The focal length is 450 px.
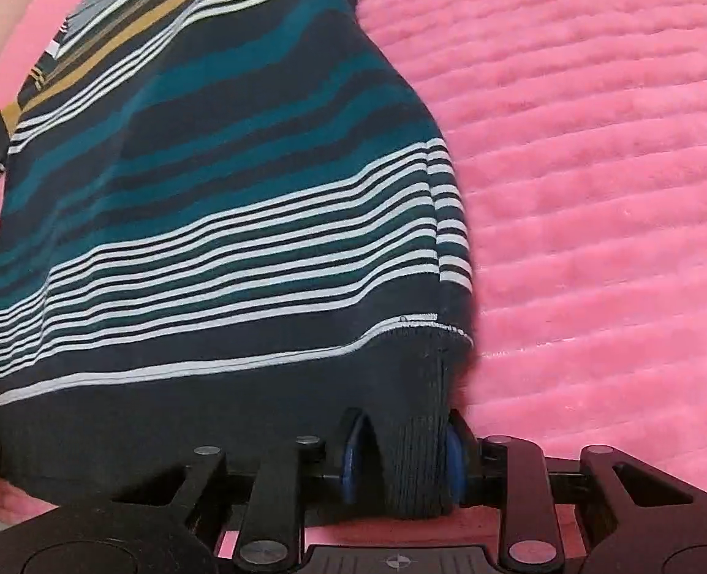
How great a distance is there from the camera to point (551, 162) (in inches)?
7.33

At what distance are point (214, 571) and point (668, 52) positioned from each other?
0.269 m

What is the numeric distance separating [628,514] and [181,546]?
0.068 meters

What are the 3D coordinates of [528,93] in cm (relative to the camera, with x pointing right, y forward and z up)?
(8.4, 19.9, 9.5)

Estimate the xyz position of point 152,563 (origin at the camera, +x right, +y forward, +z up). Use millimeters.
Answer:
(-28, 49, -37)

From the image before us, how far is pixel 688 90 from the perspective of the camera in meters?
0.165

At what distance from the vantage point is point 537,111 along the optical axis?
0.640 feet

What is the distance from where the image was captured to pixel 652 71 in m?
0.175

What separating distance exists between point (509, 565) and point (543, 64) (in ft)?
0.736

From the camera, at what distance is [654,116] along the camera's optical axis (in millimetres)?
171

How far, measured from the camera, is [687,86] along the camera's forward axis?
0.543 feet

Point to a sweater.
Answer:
(203,206)

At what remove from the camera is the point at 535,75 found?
0.656 feet

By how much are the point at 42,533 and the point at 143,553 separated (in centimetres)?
1.9

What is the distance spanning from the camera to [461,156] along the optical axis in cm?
20.2

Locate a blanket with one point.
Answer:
(675,193)
